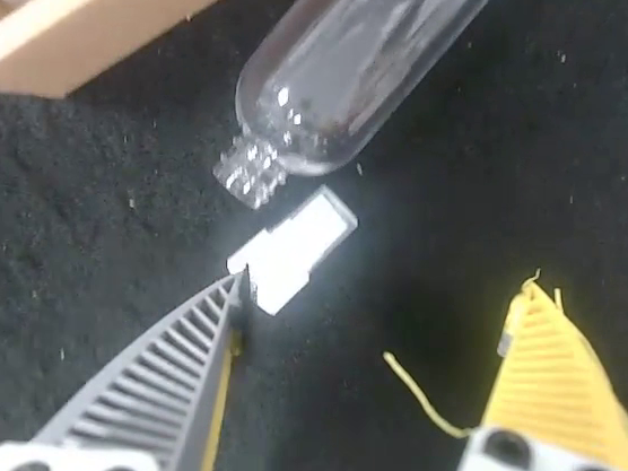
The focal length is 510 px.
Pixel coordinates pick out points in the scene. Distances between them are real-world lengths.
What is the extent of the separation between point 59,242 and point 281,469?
115 mm

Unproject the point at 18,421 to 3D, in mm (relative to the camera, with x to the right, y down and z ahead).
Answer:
(-108, 68, 190)

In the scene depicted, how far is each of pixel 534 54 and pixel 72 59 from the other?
0.480 feet

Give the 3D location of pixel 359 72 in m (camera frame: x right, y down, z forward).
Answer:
(0.013, -0.047, 0.146)

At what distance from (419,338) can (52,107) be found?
0.497 feet

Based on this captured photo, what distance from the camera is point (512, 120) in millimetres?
177

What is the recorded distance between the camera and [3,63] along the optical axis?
114 millimetres

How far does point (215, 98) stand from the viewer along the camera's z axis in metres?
0.175

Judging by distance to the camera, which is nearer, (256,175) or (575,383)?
(575,383)

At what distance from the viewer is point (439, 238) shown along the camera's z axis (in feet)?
0.598

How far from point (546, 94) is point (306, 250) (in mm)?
98

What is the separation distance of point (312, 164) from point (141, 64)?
7.0cm

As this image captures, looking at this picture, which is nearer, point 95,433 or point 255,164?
point 95,433

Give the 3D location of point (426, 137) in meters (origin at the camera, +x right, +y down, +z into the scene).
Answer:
(0.039, -0.034, 0.177)

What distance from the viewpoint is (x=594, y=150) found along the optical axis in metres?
0.179

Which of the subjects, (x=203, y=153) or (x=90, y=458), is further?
(x=203, y=153)

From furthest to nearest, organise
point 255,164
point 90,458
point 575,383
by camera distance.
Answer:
1. point 255,164
2. point 575,383
3. point 90,458

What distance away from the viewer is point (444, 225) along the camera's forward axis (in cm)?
18.2

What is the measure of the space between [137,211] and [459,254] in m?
0.114

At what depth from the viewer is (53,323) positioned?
0.185 meters

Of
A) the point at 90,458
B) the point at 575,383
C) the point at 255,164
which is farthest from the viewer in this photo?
the point at 255,164

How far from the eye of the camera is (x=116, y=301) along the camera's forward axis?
0.184 m

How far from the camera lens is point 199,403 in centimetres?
9.2
